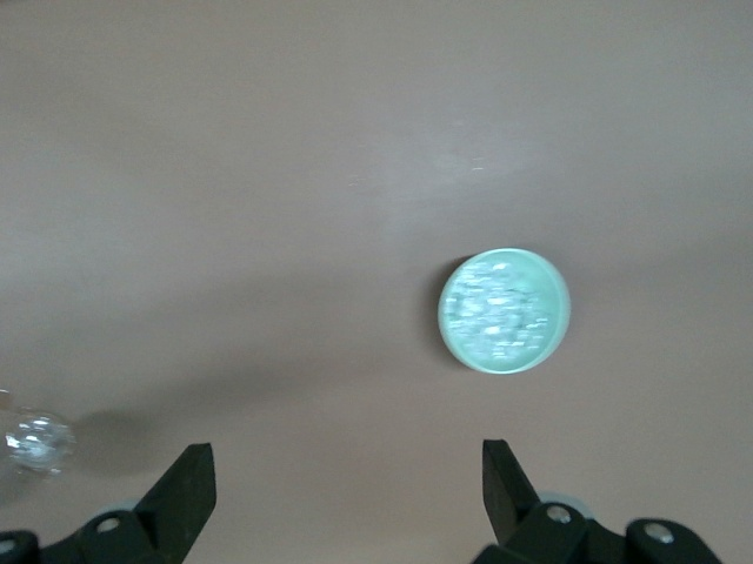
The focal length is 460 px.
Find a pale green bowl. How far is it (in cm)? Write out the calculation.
Location: (506, 299)
Opposite edges: (439, 310), (570, 310)
Apparent size = 570 - 439 = 131 px
Physical size ~ 14.0 cm
Depth = focal length * physical size / apparent size = 460 * 14.0 / 131 = 49.2 cm
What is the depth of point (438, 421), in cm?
54.5
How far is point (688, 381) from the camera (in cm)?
56.0
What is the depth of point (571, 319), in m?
0.54
